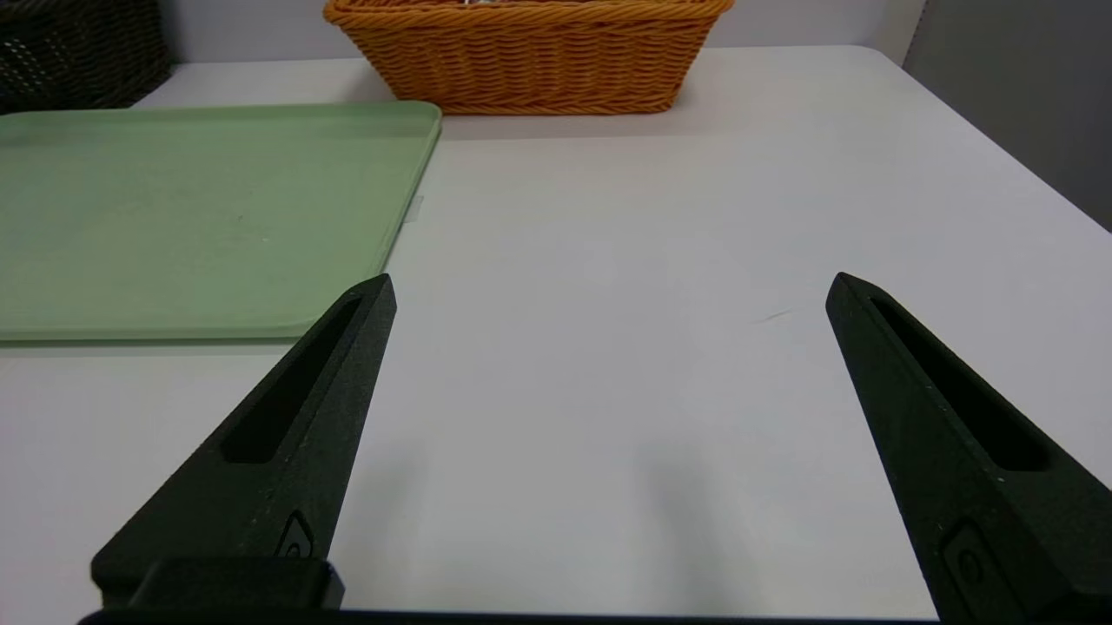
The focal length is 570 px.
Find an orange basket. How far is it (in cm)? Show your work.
Pixel: (504, 57)
Opposite edges: (367, 57), (694, 57)
Span in the image = 694 - 367 = 327 px
Actual span ≈ 24.5 cm
Distance from the camera = focal length × actual span / span in the image = 570 × 24.5 / 327 = 42.7 cm
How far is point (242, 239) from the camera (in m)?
0.334
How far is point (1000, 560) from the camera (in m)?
0.067
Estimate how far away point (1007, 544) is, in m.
0.066
